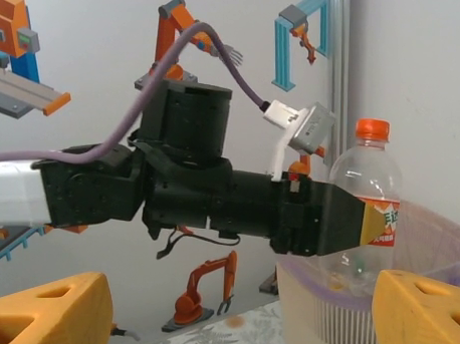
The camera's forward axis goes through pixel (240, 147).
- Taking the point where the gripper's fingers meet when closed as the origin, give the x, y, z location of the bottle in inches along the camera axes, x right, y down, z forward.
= (4.4, -0.5, 10.2)
